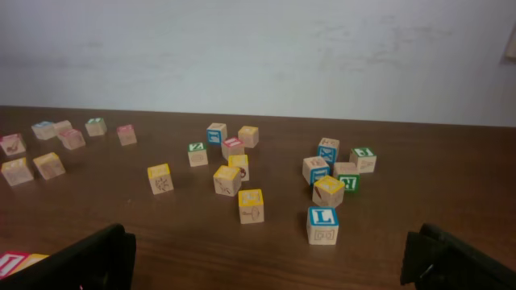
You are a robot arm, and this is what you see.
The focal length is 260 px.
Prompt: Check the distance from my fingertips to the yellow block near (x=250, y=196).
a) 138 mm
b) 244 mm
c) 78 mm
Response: b

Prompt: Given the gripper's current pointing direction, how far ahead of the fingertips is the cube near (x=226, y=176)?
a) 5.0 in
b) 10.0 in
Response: b

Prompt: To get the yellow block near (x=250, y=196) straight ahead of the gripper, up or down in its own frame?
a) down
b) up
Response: a

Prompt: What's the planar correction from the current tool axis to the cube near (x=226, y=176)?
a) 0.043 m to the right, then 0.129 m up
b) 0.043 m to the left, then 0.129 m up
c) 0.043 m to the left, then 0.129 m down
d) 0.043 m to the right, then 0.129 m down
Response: c

